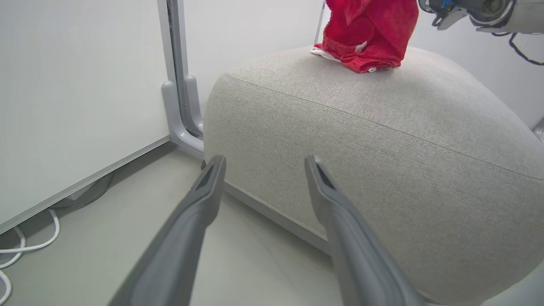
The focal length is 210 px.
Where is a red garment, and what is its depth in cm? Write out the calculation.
Position in the image: (375, 21)
Edges: (324, 36), (409, 36)
Span in pixels = 409 - 324 = 85 px
Actual span: about 13.9 cm
Depth = focal length * actual span / span in pixels = 210 * 13.9 / 85 = 34.3 cm
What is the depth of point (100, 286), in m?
0.366
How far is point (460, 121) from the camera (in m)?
0.259
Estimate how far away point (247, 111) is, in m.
0.349
